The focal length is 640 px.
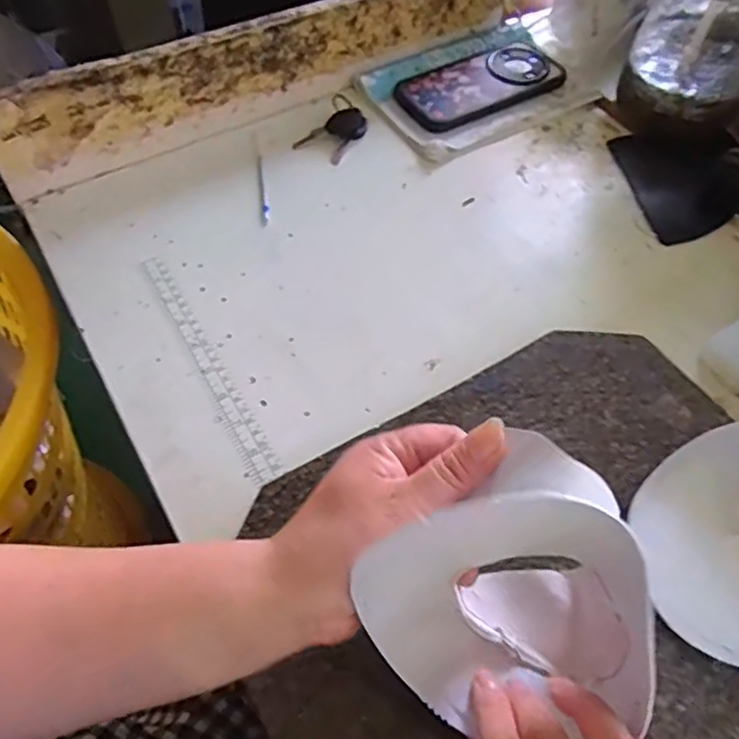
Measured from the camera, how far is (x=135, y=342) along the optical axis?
471mm

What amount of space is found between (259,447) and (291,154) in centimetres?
30.0

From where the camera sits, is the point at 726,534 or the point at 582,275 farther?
the point at 582,275

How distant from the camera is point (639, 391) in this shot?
0.435 m

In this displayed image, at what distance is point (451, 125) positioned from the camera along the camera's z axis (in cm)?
60.2

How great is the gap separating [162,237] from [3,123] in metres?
0.143

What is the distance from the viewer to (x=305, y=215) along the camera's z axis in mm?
549

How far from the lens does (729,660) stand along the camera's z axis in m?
0.332

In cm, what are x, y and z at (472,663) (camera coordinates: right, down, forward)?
(5.0, 14.3, 31.5)

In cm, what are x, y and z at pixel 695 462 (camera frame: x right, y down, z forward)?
(19.1, 5.4, 37.8)

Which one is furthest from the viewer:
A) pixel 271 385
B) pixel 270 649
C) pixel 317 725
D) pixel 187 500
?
pixel 271 385

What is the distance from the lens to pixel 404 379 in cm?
46.0

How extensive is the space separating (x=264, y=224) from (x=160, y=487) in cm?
24.2

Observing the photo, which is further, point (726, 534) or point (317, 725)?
point (726, 534)

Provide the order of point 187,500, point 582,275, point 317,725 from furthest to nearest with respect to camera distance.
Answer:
1. point 582,275
2. point 187,500
3. point 317,725

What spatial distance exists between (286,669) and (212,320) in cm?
25.5

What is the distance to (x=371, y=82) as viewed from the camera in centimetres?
63.5

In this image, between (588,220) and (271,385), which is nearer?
(271,385)

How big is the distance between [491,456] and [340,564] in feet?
0.264

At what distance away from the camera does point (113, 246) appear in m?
0.524

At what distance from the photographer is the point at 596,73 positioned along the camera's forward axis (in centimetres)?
66.3

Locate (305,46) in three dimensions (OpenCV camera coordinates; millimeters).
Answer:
(-59, -298, 587)

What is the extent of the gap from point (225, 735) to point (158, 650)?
21.8 centimetres
